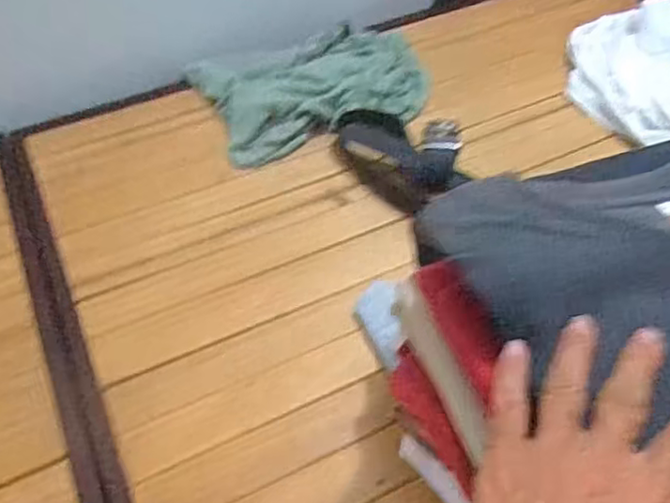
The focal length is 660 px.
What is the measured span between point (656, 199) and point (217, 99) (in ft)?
1.947

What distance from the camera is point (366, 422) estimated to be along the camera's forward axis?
56.1 cm

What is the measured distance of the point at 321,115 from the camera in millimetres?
806

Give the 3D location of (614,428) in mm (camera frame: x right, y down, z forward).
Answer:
(135, 85, 317)

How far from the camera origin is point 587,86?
0.837 metres

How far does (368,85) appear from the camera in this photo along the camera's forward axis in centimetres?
84.0

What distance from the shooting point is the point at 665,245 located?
15.54 inches

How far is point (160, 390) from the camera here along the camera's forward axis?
0.590 m

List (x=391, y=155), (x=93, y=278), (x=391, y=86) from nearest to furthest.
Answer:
(x=93, y=278) → (x=391, y=155) → (x=391, y=86)

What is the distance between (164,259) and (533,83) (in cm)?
53.7

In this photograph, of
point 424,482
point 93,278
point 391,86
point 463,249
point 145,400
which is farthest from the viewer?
point 391,86

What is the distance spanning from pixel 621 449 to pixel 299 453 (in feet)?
1.003

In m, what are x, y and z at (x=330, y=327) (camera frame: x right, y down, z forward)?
(-0.004, 0.073, 0.635)

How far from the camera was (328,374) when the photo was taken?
0.597 metres

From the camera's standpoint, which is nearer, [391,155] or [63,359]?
[63,359]

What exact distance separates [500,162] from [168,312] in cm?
40.4

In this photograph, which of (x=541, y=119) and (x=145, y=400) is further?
(x=541, y=119)

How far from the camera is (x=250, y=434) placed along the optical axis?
567 mm

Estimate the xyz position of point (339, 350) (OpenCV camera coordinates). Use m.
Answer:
(0.004, 0.092, 0.613)

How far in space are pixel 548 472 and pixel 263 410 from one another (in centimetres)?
32.1

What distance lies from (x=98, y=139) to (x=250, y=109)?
20.2cm

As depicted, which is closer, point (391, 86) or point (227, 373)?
point (227, 373)

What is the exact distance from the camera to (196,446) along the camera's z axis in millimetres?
557
